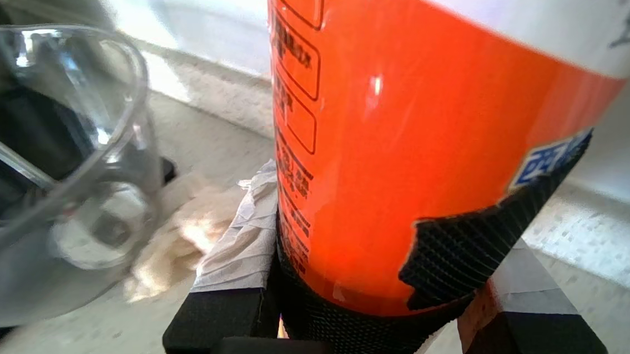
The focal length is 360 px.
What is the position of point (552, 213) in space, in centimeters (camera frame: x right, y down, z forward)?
(12.2, 1.9, 18.0)

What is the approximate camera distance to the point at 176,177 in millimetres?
276

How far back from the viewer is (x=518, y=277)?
0.266 ft

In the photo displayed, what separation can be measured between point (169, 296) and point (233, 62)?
0.164 m

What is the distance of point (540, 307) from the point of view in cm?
7.4

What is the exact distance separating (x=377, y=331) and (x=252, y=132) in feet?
0.787

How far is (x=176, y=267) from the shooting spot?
8.57 inches

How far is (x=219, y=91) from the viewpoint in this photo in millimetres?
286

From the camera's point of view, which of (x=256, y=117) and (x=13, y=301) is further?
(x=256, y=117)

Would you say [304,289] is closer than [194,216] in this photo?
Yes

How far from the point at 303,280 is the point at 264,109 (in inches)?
8.22

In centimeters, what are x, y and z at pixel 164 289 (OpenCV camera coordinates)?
(-8.8, 6.6, 21.2)

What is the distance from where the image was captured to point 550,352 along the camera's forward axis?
0.065m

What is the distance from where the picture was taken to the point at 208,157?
0.937ft

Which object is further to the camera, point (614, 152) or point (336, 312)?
point (614, 152)

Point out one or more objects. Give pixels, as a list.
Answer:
- bottle [407, 139]

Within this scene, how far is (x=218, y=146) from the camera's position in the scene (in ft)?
0.957
